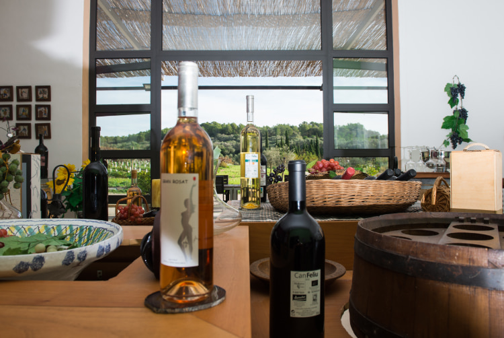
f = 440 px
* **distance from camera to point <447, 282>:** 0.72 meters
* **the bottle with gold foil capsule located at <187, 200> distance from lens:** 0.68 meters
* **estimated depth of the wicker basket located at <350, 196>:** 1.32 meters
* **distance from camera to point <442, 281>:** 0.72 meters
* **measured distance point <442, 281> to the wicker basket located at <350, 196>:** 0.61 meters
